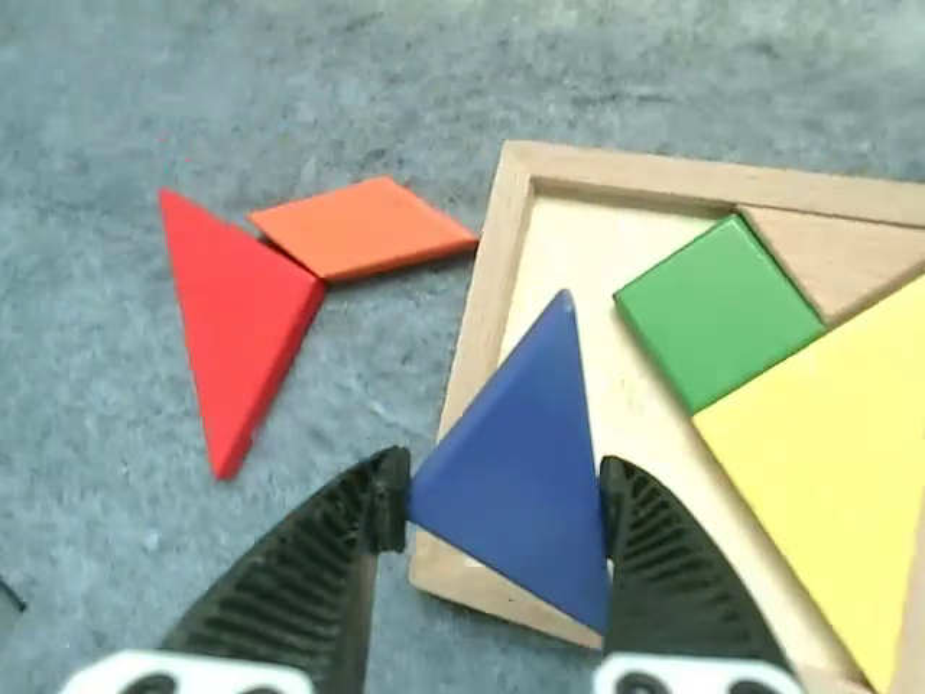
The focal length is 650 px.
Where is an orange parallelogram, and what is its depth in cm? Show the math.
Pixel: (360, 227)
Opposite edges: (351, 185), (375, 274)
Size in pixels = sqrt((375 - 351)^2 + (274 - 185)^2) = 92 px
Physical size ≈ 2.8 cm
Distance = focal length * physical size / size in pixels = 650 * 2.8 / 92 = 19.8 cm
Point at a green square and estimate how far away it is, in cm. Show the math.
Pixel: (717, 305)
Opposite edges: (654, 358), (781, 271)
Size in pixels = sqrt((781 - 654)^2 + (358 - 271)^2) = 154 px
Physical size ≈ 3.6 cm
Distance = focal length * physical size / size in pixels = 650 * 3.6 / 154 = 15.2 cm
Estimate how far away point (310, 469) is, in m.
0.196
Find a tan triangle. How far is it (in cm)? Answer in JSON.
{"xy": [844, 253], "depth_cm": 15.0}
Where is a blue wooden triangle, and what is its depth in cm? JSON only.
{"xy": [515, 463], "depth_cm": 11.2}
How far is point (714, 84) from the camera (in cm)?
17.2
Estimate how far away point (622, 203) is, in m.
0.172
